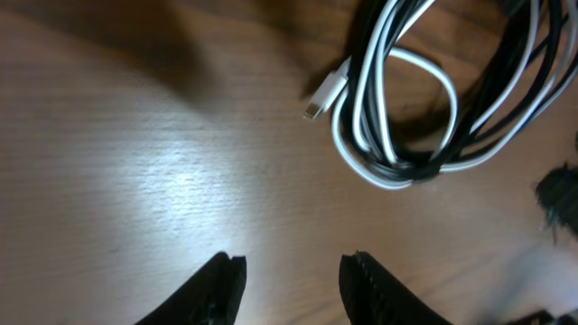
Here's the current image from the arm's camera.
Which sits in front relative to the camera, the white plug at column 322, row 95 or the coil at column 396, row 126? The white plug
Judging from the image, how far is the coil at column 396, row 126 from the white plug at column 322, row 95? Round it. 6 centimetres
What's the length of the vector from the spot at column 470, row 128 to the spot at column 312, row 78? Round it. 11 centimetres
how far away is the spot at column 370, row 301 from the camera in this shot
Round it. 8 centimetres
Would you say the spot at column 470, row 128 or the spot at column 299, row 51 is farther from the camera? The spot at column 470, row 128
which one is more distant the spot at column 312, row 78 or the spot at column 188, row 67 The spot at column 312, row 78
Report the point-to-point distance between the spot at column 202, row 59 and the spot at column 299, row 51. Round it. 4 centimetres
How much more remote from the camera is the spot at column 185, row 202 than the spot at column 202, row 59? Round it. 3 centimetres
